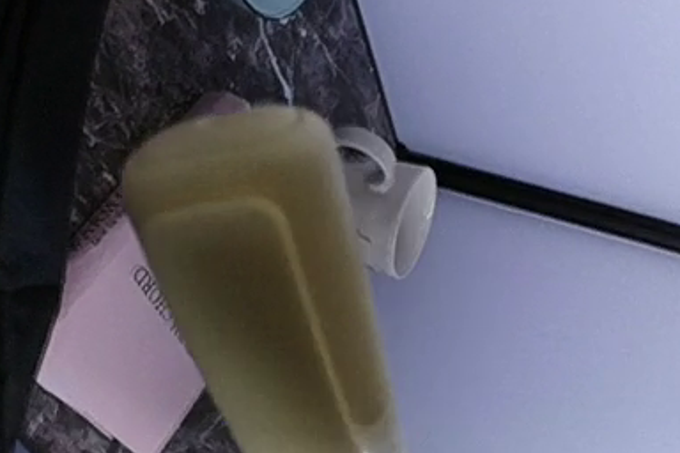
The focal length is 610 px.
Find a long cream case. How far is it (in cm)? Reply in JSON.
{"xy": [282, 340], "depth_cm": 6.1}
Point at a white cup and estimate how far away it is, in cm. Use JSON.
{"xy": [392, 216], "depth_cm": 44.6}
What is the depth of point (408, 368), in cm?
77.5
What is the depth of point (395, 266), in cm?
49.5
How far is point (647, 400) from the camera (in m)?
0.68
